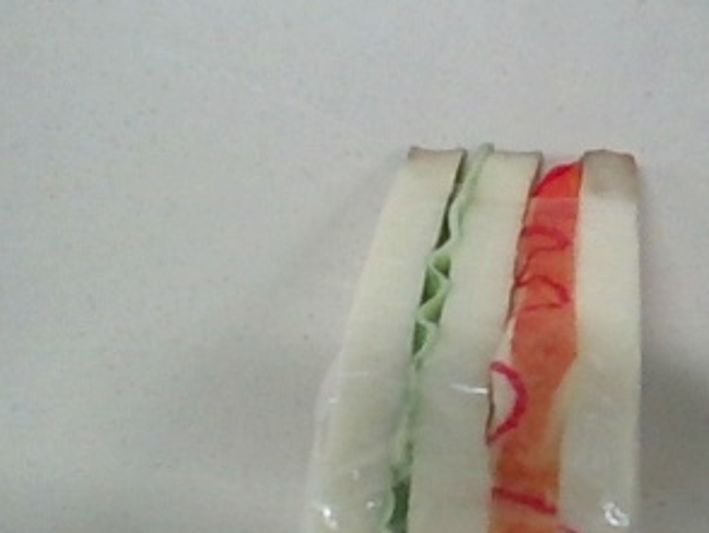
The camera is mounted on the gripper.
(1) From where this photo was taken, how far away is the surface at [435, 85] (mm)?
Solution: The depth is 196 millimetres.
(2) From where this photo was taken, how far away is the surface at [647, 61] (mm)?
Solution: The depth is 188 millimetres.
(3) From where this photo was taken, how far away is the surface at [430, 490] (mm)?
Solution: The depth is 135 millimetres.
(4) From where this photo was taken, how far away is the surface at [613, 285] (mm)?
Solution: The depth is 153 millimetres.
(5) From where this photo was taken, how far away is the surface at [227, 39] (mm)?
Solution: The depth is 203 millimetres.
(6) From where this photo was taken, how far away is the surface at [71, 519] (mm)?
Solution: The depth is 217 millimetres.
